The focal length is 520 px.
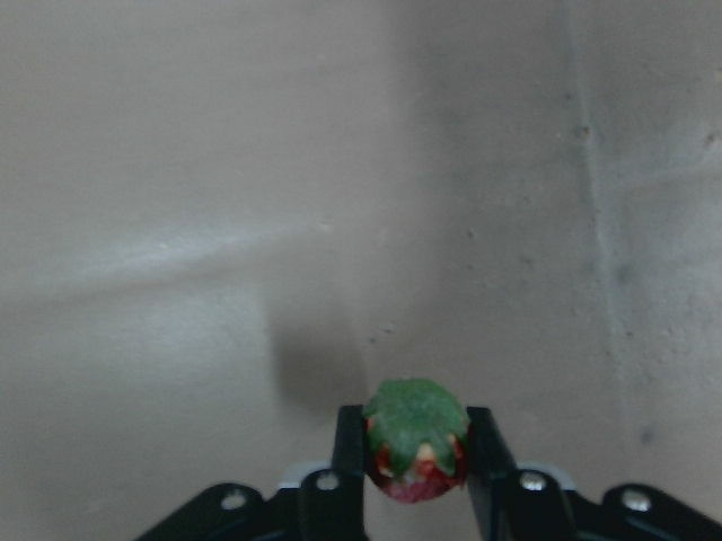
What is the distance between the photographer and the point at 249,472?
0.201m

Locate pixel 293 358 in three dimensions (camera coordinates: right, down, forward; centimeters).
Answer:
(-2.7, 3.4, 19.8)

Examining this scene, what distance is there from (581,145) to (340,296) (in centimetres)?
10.6

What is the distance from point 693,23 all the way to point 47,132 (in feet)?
0.786

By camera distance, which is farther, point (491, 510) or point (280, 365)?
point (280, 365)

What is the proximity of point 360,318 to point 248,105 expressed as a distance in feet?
0.290

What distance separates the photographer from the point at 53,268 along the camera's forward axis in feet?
0.633

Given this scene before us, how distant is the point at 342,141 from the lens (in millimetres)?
191

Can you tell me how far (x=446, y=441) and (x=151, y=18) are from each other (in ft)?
0.568

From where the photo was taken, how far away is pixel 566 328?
0.651 ft

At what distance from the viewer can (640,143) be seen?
19.3 cm

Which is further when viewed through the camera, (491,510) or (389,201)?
(389,201)

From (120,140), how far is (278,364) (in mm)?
101

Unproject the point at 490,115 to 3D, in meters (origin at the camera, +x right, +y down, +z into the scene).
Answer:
(0.046, -0.057, 0.192)

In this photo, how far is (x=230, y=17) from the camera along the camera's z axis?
18.6 cm

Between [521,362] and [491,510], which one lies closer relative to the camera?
[491,510]

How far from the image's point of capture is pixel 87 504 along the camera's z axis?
20.0 cm

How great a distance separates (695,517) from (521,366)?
0.099 m

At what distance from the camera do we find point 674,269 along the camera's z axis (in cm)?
19.8

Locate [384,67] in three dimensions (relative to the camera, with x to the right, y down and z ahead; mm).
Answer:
(7, -74, 189)

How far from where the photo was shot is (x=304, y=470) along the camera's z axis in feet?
0.622
